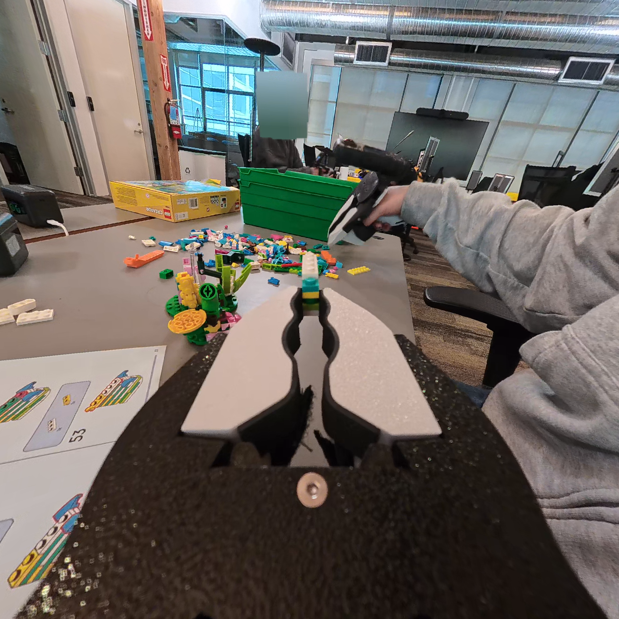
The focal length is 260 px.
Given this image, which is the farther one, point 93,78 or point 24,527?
point 93,78

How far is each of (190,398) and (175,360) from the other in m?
0.18

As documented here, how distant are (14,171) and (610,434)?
600.2 centimetres

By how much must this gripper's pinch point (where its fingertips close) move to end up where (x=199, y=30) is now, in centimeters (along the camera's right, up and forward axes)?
(-182.3, 461.7, 416.7)

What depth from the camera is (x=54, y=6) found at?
9.446ft

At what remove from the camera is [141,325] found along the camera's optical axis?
0.26m

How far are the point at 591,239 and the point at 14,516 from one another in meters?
0.50

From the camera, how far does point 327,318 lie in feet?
0.34

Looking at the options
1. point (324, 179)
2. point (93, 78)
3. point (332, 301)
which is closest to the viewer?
point (332, 301)

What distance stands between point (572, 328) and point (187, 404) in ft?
0.88

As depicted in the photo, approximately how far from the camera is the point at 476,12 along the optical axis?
3.59 m

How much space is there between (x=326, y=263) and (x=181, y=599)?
459 mm

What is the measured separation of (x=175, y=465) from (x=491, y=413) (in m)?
0.32

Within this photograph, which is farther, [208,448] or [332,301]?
[332,301]

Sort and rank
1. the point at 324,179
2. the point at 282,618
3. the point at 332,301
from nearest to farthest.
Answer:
the point at 282,618, the point at 332,301, the point at 324,179

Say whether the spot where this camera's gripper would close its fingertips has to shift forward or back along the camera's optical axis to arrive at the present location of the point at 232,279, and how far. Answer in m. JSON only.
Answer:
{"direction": "forward", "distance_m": 0.176}

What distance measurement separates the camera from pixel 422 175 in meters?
2.77

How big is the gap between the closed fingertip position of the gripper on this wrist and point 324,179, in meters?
0.70

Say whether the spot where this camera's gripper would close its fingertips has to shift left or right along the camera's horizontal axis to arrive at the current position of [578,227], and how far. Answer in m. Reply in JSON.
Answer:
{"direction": "right", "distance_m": 0.311}

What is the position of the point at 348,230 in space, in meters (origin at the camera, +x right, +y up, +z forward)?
(0.070, 0.142, 0.465)

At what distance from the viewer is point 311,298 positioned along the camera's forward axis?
12.8cm

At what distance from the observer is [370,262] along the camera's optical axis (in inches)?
21.21

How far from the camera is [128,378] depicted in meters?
0.20

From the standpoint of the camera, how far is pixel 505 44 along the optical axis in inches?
152.17

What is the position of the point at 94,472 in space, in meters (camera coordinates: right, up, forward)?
(-0.118, -0.089, 0.142)

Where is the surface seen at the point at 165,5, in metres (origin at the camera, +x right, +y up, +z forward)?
(-2.029, 4.289, 3.669)

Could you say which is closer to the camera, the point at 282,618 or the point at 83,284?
the point at 282,618
